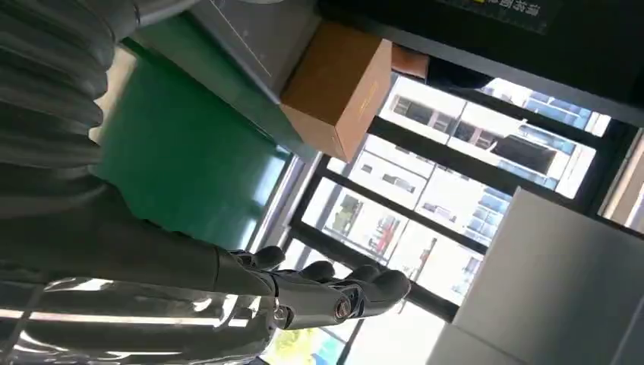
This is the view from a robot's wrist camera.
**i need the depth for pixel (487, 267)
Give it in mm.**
2384 millimetres

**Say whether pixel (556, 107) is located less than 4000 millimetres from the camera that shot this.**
yes

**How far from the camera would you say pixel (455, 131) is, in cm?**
277.4 centimetres

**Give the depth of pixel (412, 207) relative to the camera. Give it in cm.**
273.9 centimetres

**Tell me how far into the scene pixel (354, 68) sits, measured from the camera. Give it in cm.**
52.4 centimetres

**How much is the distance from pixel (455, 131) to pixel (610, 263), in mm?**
1408 millimetres

